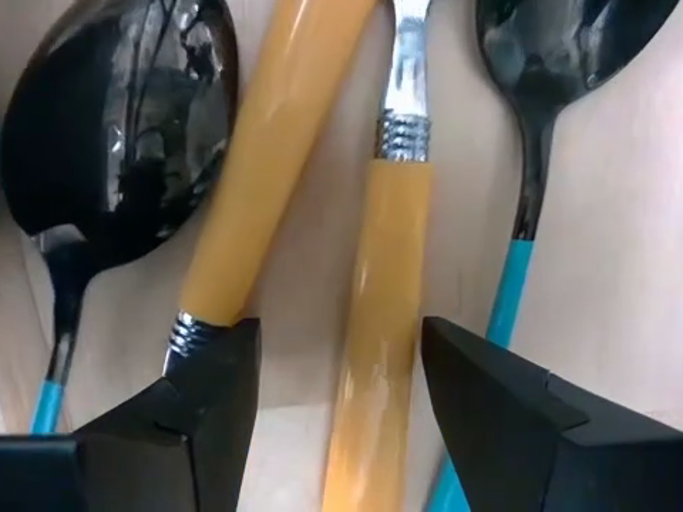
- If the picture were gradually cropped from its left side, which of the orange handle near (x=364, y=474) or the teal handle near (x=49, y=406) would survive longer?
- The orange handle
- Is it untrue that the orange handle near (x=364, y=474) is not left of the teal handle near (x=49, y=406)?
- No
